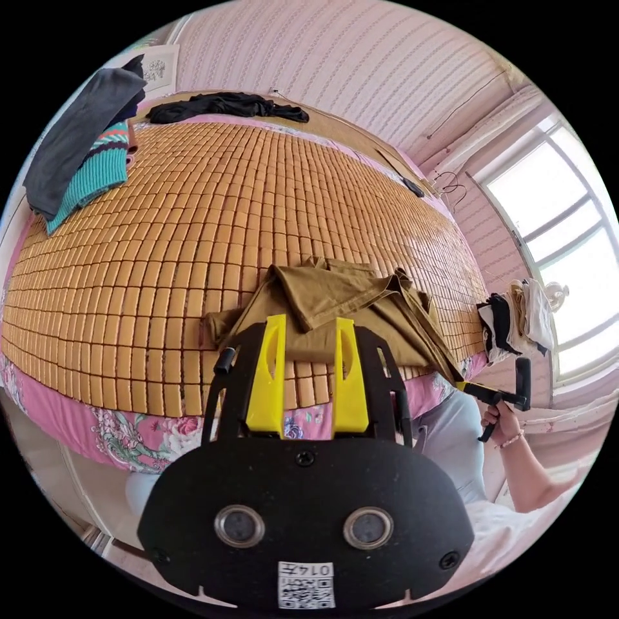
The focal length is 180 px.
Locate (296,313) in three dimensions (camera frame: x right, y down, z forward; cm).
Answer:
(-1.9, -0.3, 22.3)

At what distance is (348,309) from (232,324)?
0.16 m

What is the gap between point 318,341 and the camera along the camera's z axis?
22.9 cm

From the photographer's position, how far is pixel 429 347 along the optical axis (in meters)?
0.31

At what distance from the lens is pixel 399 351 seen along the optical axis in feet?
0.95

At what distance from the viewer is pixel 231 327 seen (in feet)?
0.64

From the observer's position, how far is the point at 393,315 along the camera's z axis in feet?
0.97

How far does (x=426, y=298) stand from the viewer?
37.6 cm

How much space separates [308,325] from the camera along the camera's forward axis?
0.22 metres

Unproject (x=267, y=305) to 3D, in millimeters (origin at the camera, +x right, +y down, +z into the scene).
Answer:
(-56, -12, 222)

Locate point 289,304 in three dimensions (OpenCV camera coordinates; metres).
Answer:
(-0.029, -0.014, 0.232)

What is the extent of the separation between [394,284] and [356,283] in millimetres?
86

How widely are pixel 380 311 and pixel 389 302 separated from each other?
3.3 centimetres

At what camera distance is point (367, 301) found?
270 mm

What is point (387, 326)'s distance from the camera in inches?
11.59
